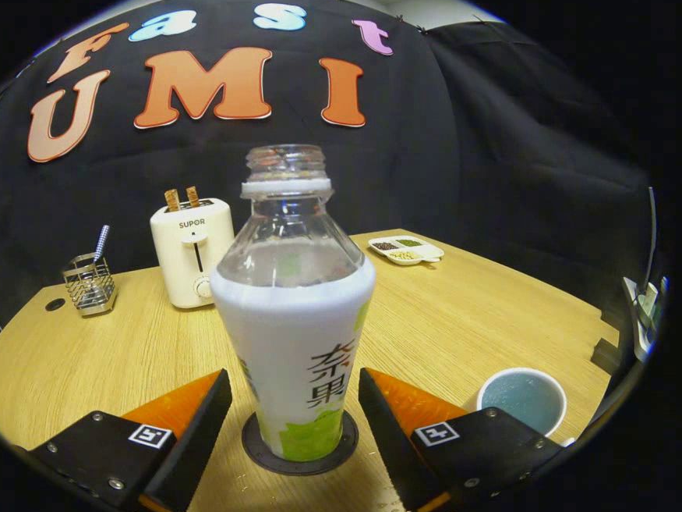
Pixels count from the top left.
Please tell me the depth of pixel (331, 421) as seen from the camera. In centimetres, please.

11.0 cm

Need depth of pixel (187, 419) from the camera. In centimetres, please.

7.1 cm

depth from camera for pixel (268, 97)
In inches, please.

20.8 in

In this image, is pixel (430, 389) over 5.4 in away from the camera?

yes

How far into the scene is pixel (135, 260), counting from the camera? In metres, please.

0.469 m

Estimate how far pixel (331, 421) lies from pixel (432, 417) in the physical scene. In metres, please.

0.057 m

